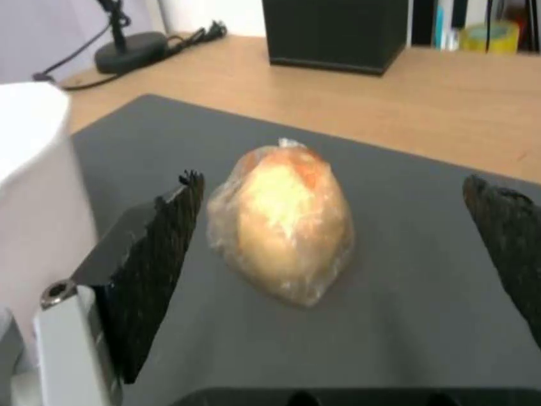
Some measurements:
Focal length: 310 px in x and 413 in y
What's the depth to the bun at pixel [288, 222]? ~177mm.
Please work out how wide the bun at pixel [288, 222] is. ~90mm.
